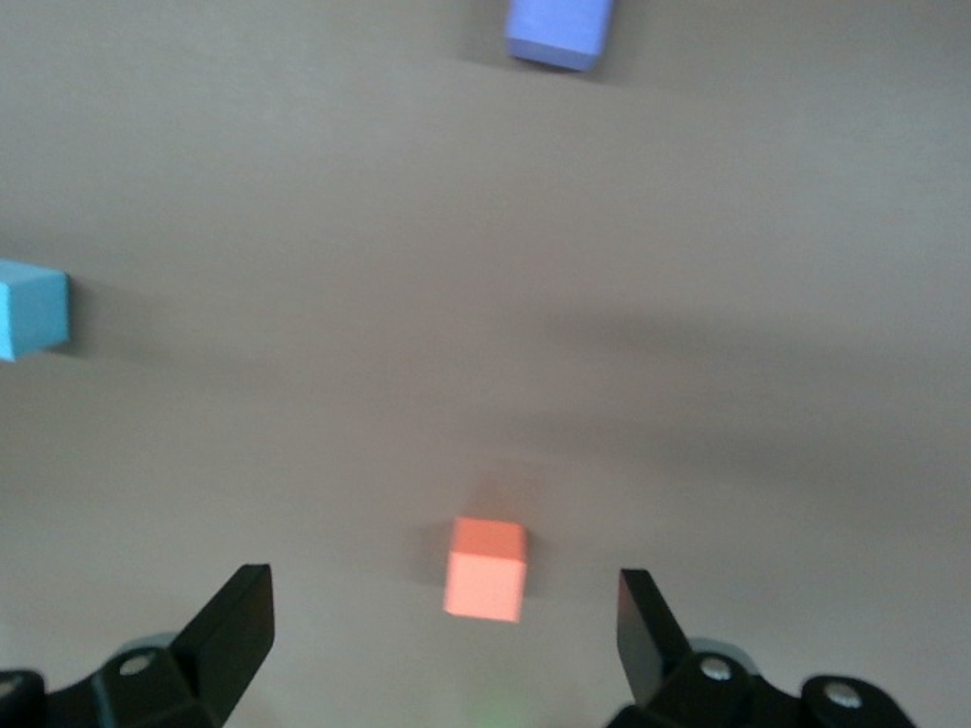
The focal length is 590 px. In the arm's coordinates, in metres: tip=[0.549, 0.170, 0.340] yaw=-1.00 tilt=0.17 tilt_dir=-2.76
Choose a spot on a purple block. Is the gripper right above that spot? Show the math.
Purple block: pixel (562, 32)
Spot straight below the gripper: (484, 321)
Offset right in the picture: about 0.055 m
Offset up in the picture: about 0.204 m
Picture right, in the arm's axes = (cos(yaw), sin(yaw)) = (cos(-1.00), sin(-1.00)) = (0.540, -0.841)
Picture up, in the arm's axes = (-sin(yaw), cos(yaw)) = (0.841, 0.540)
Move = offset right * picture right + offset up * picture up = 0.055 * (0.540, -0.841) + 0.204 * (0.841, 0.540) = (0.201, 0.064) m
Target = tip + move = (0.549, 0.170) + (0.201, 0.064) = (0.750, 0.234) m
Length of the move = sqrt(0.201^2 + 0.064^2) = 0.211 m
Lined up (within 0.02 m)? 0.211 >= 0.02, so no
